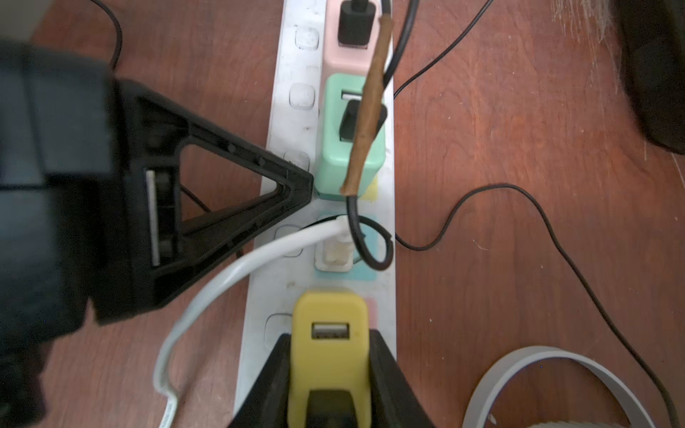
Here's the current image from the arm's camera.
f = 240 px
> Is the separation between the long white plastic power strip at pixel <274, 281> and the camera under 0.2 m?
Yes
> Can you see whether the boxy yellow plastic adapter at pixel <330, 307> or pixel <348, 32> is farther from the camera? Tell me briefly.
My answer is pixel <348, 32>.
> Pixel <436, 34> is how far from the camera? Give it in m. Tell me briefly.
Maybe 0.217 m.
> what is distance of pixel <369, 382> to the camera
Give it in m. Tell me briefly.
Roughly 0.078 m.
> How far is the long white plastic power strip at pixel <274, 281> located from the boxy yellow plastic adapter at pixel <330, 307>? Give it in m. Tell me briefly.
0.077 m or so.
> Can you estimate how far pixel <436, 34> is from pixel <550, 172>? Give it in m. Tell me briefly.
That's roughly 0.147 m.
